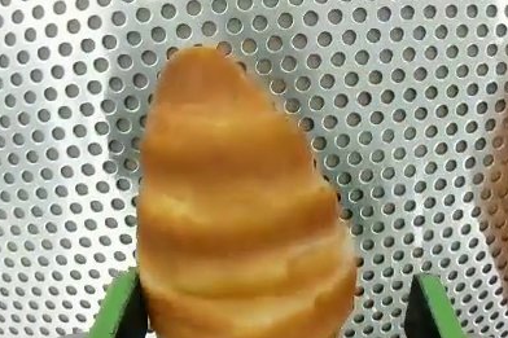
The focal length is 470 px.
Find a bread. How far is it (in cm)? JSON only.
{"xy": [246, 259], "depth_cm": 12.0}
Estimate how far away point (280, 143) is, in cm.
12.7
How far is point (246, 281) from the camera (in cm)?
12.0
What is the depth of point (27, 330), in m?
0.173
